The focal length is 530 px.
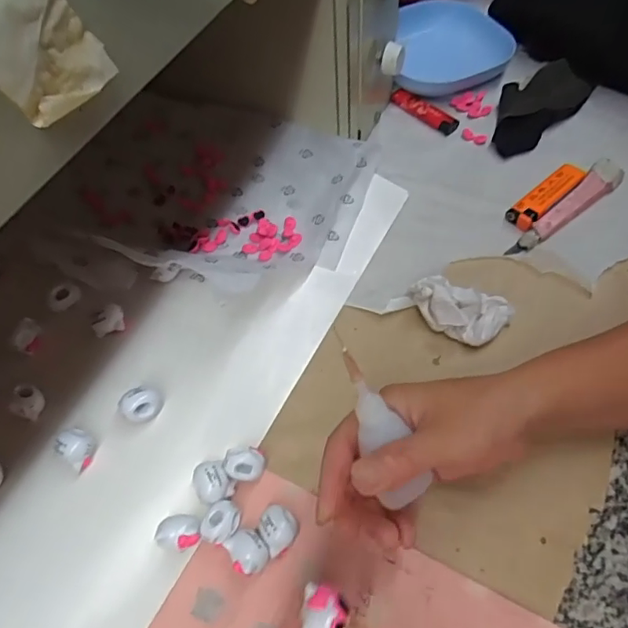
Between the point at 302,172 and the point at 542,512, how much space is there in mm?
318

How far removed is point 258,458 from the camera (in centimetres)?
34.5

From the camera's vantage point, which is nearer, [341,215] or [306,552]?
[306,552]

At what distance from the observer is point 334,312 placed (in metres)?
0.413

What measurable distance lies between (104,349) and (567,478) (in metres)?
0.330

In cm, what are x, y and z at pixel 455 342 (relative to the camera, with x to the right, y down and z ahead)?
(10.5, 2.1, 39.4)

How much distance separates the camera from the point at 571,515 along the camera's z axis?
0.329 meters

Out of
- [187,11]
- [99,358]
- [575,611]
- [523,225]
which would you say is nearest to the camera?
[187,11]

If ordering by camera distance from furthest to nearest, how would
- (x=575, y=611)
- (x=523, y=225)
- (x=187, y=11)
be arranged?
(x=523, y=225) > (x=575, y=611) > (x=187, y=11)

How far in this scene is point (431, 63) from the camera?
59.5cm

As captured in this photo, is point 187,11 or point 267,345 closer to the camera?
point 187,11

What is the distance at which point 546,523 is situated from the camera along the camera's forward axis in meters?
0.326

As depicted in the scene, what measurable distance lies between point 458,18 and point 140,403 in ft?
1.690

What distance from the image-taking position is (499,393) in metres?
0.301

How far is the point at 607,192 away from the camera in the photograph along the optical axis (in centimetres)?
45.2

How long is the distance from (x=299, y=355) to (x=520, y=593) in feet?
0.674

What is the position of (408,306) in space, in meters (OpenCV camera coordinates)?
(0.073, -0.006, 0.409)

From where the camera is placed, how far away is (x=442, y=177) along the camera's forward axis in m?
0.481

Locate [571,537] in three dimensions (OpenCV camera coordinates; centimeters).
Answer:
(15.7, 13.6, 32.2)

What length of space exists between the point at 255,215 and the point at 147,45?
233mm

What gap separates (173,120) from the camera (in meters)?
0.521

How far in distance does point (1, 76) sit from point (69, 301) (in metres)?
0.261
